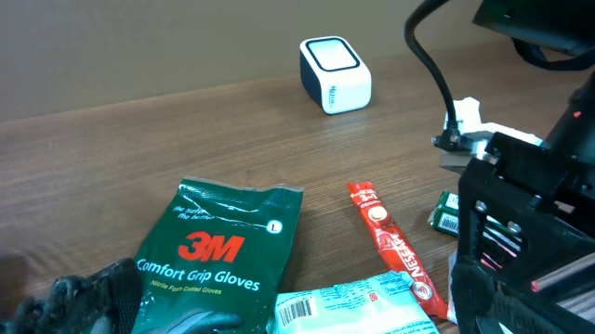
- lateral correction for the small white box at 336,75: Right
- lateral correction for the green packet at 211,259: Left 7.3 cm
